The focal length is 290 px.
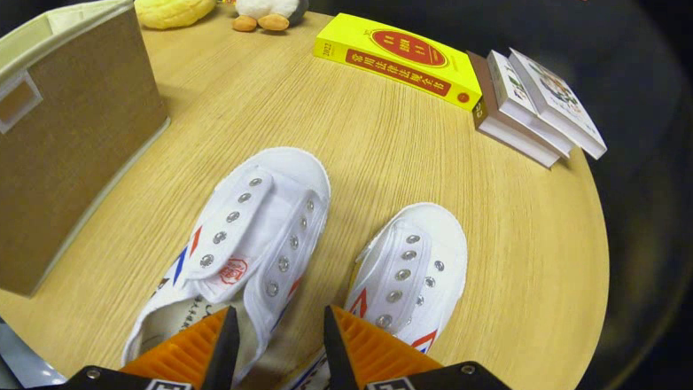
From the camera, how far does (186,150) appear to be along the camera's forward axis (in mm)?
254

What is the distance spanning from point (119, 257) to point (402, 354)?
0.225 m

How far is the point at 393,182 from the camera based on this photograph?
0.287m

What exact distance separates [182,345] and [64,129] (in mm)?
189

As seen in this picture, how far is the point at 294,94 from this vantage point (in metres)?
0.329

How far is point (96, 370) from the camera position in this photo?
0.049 meters

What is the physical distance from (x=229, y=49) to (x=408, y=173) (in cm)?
33.4

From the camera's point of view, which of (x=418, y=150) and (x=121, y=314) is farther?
(x=418, y=150)

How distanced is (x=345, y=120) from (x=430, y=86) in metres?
0.166

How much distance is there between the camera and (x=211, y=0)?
37.8cm

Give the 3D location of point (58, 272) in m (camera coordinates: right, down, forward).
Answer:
(-0.244, 0.082, 0.151)

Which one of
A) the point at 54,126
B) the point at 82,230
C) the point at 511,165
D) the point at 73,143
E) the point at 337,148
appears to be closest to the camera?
the point at 54,126

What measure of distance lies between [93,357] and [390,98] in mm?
455

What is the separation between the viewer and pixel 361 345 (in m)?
0.105

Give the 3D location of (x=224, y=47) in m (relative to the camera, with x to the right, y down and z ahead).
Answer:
(-0.174, -0.265, 0.367)

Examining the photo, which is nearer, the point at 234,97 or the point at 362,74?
the point at 234,97

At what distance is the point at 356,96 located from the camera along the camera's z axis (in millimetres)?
351

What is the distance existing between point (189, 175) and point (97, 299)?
0.155m

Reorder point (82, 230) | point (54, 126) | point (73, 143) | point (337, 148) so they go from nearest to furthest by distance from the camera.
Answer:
point (54, 126), point (73, 143), point (82, 230), point (337, 148)

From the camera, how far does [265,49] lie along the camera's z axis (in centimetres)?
38.0

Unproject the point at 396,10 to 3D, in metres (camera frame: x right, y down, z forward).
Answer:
(0.138, -0.451, 0.506)

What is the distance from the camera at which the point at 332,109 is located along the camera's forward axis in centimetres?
32.7
